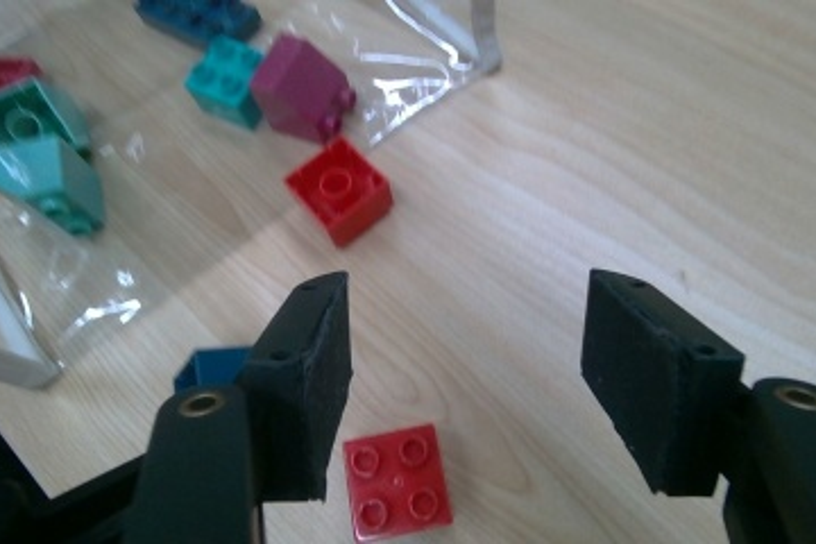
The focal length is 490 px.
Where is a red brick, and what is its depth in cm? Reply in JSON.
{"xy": [400, 479], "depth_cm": 15.8}
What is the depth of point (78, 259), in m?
0.219
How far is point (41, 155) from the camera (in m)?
0.201
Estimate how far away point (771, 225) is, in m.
0.200
